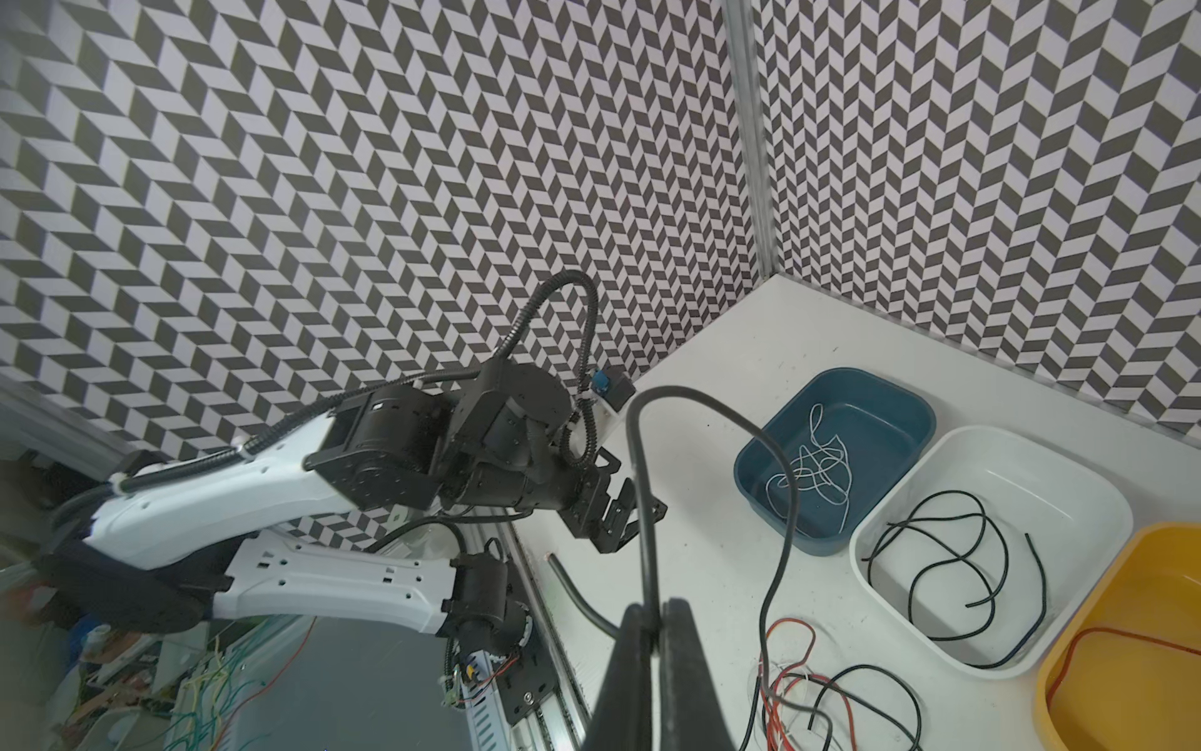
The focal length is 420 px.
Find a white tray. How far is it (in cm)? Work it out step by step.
Location: (1040, 494)
Endpoints: (917, 636), (1052, 451)
Size in pixels = sqrt((1052 - 917)**2 + (636 - 451)**2) = 229 px
Actual size ~ 24.4 cm
Depth = focal length * actual size / size in pixels = 420 * 24.4 / 229 = 44.8 cm
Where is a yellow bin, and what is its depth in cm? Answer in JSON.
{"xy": [1128, 692], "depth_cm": 36.1}
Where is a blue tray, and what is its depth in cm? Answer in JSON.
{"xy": [877, 415], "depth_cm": 61.2}
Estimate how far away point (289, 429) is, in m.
0.328
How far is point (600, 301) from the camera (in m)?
0.776
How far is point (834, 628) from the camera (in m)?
0.473
